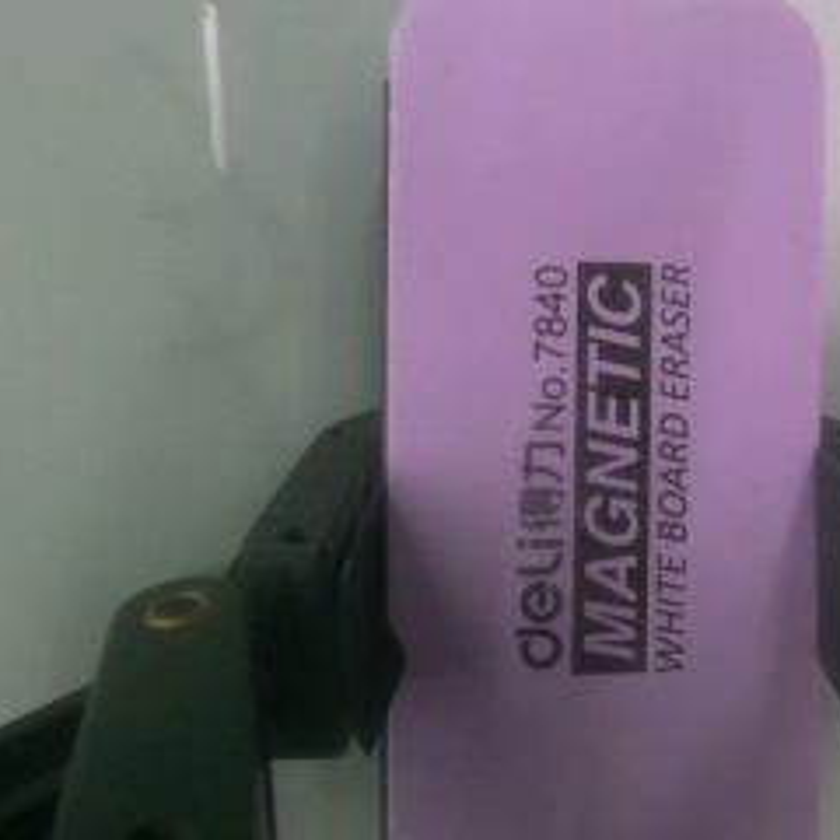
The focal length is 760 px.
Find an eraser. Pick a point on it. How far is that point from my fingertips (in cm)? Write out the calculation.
Where the fingertips would meet: at (579, 470), depth ≈ 11.4 cm
Eraser: at (610, 120), depth ≈ 7.8 cm
Forward = object depth - fingertip depth = 7.8 - 11.4 = -3.6 cm
Right of the fingertips ≈ 0.0 cm
Down from the fingertips ≈ -3.8 cm
Straight-line distance = √(forward² + right² + down²) = √((-3.6)² + 0.0² + (-3.8)²) = 5.2 cm
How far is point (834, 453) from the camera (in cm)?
8.0
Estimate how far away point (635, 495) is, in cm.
7.9
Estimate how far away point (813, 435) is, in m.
0.08
